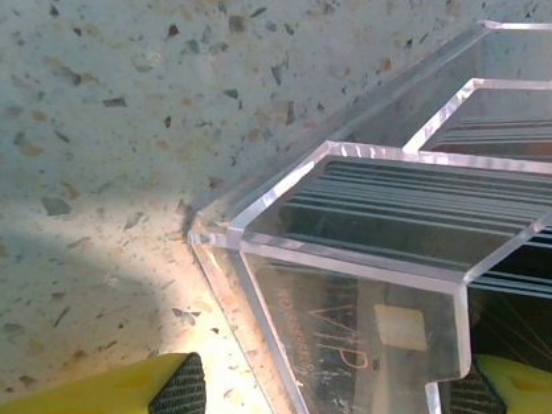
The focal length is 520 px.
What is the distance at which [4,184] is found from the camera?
7.3 cm

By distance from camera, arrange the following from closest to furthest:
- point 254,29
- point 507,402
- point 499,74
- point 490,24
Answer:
point 507,402
point 254,29
point 499,74
point 490,24

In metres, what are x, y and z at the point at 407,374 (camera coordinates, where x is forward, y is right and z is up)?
(0.085, 0.022, -0.028)

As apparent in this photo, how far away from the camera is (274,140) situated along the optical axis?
0.330ft

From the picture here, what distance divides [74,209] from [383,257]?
47mm

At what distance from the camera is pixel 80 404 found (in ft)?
0.243

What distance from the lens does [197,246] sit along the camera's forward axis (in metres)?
0.097

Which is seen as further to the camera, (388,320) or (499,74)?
(499,74)

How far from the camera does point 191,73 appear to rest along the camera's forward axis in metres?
0.084

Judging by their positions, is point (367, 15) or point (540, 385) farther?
point (367, 15)

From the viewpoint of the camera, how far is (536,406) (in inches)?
2.65

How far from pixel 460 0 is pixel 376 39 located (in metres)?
0.031

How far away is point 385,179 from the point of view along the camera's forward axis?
0.298 feet

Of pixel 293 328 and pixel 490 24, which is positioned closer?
pixel 293 328

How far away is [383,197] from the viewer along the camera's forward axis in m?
0.087

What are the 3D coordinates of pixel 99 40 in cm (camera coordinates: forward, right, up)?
(7.4, -2.5, 2.4)

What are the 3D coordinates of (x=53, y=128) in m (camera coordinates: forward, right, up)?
(0.075, -0.031, 0.011)

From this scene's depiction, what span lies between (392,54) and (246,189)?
0.151ft

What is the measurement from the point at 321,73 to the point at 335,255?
42 mm

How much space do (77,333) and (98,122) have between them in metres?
0.036

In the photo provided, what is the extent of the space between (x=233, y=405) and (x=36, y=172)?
71 millimetres

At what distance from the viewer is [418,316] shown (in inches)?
2.97

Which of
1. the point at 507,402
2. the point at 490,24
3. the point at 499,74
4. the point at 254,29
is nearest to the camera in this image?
the point at 507,402
